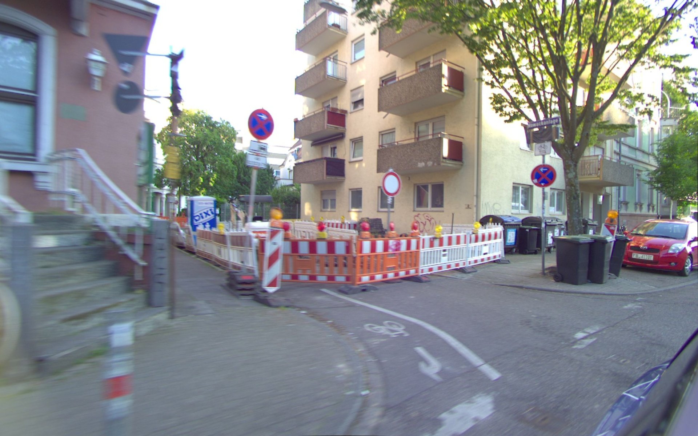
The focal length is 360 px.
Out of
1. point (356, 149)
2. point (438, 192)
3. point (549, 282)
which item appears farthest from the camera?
point (356, 149)

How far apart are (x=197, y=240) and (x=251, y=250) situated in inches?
238

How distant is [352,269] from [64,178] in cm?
659

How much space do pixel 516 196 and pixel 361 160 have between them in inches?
318

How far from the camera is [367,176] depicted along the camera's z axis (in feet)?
64.6

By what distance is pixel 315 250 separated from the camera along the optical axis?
7566 millimetres

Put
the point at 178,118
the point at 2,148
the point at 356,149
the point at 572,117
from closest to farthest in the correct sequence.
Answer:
the point at 178,118, the point at 2,148, the point at 572,117, the point at 356,149

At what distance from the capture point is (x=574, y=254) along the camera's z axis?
8297 mm

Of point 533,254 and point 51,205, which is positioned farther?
point 533,254

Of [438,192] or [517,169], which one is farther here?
[438,192]

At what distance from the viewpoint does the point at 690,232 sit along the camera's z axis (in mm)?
10191

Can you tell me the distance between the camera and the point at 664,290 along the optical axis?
7.72 metres

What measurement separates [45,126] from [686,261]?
14799 mm

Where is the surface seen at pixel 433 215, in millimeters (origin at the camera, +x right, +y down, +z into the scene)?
(3941, 65, 15966)

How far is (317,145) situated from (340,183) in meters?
3.64

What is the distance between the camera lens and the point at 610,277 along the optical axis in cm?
833

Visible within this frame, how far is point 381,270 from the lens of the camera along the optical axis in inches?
385

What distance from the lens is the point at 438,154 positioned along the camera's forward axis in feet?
45.6

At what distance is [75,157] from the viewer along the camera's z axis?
5959 millimetres

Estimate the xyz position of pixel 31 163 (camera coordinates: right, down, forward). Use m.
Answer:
(-4.81, -0.75, 5.54)

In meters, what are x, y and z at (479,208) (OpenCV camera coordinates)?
(5.28, -0.21, 14.14)

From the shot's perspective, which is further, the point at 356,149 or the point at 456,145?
the point at 356,149

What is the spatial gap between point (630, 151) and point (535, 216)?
53.0 feet
